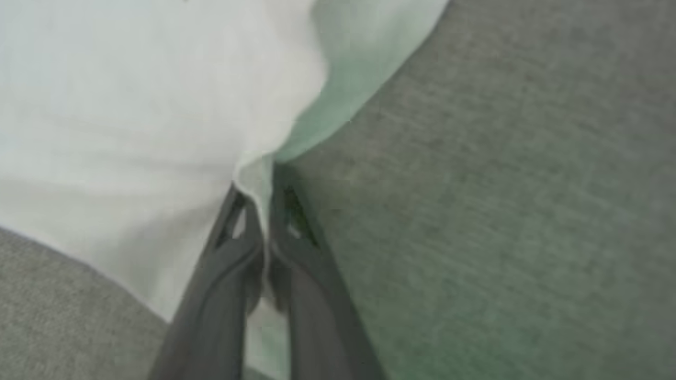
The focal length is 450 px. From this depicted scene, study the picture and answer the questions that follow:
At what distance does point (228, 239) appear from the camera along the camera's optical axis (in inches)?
3.12

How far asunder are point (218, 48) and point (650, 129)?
82 millimetres

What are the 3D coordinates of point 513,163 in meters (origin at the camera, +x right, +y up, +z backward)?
(0.032, 0.005, -0.089)

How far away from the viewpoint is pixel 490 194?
0.09 meters

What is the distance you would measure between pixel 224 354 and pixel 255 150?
0.04 m

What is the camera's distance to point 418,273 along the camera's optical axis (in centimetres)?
9.2

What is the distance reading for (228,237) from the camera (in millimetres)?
80

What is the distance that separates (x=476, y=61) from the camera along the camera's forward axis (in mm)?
85

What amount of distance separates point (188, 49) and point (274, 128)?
2.3 centimetres

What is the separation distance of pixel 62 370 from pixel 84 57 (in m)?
0.07

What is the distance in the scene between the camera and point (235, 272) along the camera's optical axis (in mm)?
72

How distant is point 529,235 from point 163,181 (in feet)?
0.24

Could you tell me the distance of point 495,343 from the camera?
0.10 metres

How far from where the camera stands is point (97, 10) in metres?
0.08

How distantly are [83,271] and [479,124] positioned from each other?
85 mm

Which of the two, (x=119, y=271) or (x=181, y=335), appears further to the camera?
(x=119, y=271)

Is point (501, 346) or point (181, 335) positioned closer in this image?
point (181, 335)

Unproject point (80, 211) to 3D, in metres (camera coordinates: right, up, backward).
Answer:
(-0.054, -0.005, -0.086)

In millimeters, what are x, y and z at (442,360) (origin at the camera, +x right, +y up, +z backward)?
(20, -34, -97)

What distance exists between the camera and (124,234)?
0.09 metres
